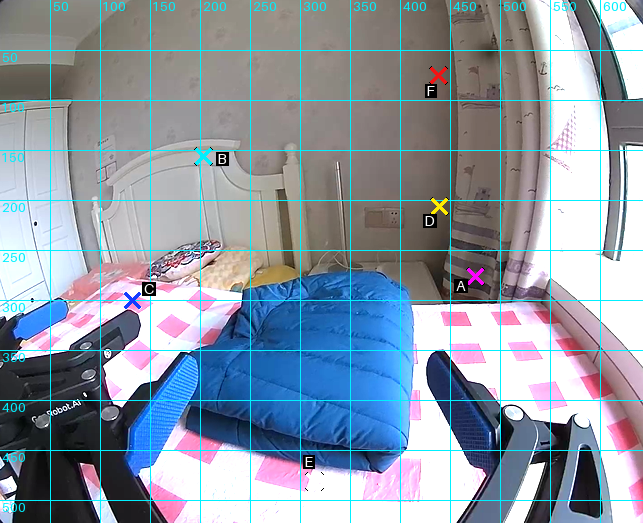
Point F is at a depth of 96.2 cm.
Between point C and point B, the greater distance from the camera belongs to point B.
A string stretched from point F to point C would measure 142.1 cm.
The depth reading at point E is 22.8 cm.
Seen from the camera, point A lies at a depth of 88.2 cm.
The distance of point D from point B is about 116.5 cm.
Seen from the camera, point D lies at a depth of 117.3 cm.
